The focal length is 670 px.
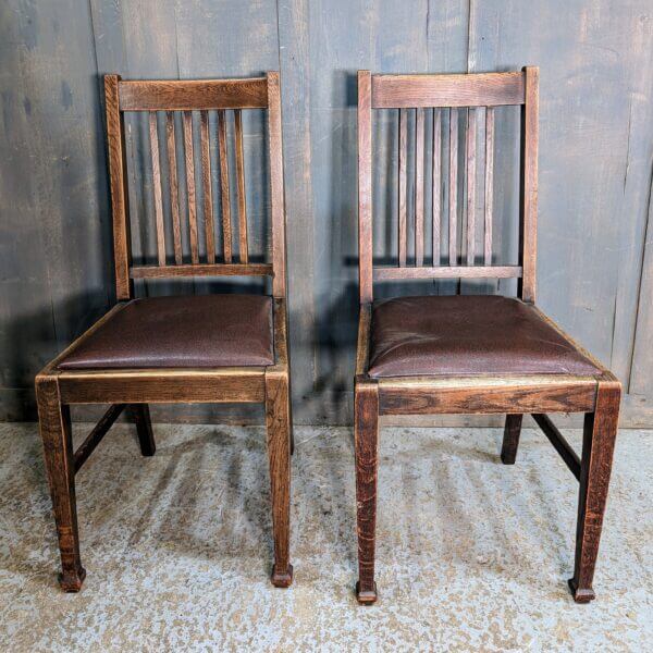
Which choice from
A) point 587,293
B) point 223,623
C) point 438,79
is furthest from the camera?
point 587,293

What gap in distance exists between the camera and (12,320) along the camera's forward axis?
6.61ft

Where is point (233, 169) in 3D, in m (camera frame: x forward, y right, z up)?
(1.84, -0.26, 0.43)

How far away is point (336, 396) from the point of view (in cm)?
202

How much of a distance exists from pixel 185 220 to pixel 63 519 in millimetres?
863

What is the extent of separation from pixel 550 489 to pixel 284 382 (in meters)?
0.84

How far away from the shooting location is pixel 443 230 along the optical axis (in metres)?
1.87

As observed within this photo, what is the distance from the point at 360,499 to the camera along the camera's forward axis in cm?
129

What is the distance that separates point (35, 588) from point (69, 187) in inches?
42.0

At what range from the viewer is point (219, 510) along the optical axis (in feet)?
5.37

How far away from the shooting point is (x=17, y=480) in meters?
1.78

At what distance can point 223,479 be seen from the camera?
178 centimetres

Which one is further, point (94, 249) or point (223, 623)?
point (94, 249)

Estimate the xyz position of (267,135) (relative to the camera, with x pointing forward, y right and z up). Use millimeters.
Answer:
(1809, -161, 517)

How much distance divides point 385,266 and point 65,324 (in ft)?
3.19

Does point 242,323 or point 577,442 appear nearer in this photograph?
point 242,323

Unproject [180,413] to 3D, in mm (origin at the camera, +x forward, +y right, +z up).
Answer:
(2076, -455, -269)

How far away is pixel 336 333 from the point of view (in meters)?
1.96

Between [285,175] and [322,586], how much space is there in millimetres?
1049

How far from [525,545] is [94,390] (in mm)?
981

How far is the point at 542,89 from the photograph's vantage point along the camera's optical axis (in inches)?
68.4

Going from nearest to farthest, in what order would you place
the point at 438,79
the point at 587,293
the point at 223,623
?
the point at 223,623
the point at 438,79
the point at 587,293

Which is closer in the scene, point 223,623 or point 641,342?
point 223,623
